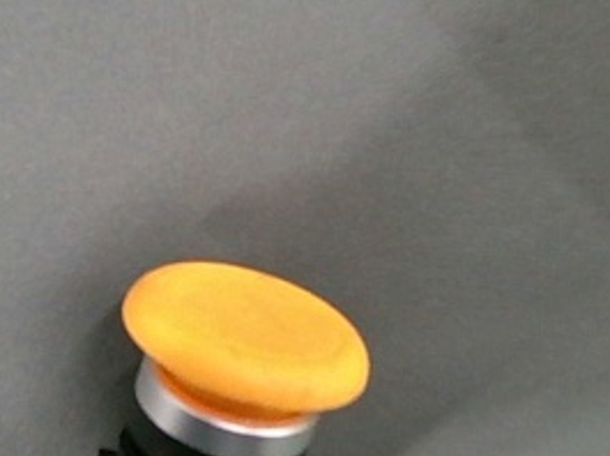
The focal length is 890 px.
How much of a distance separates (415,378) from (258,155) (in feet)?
0.185

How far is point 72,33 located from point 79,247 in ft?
0.128

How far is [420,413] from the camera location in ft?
0.605

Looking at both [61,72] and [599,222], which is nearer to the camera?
[61,72]

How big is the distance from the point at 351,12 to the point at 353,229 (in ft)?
0.131

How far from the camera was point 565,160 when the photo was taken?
0.174 m

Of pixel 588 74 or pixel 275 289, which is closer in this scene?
pixel 275 289

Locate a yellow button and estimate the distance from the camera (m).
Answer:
(245,342), 0.133 m

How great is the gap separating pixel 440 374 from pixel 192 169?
2.59 inches

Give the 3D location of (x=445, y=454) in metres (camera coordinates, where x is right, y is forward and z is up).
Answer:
(0.029, 0.188, -0.047)

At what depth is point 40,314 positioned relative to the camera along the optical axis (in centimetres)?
16.4

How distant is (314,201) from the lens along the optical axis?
0.550 feet

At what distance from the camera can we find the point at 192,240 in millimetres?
165

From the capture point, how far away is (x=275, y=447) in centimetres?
13.3

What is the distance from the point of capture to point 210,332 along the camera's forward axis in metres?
0.133

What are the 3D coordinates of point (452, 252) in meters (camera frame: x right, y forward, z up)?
(0.028, 0.176, -0.005)

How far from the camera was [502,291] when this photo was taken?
18.0cm
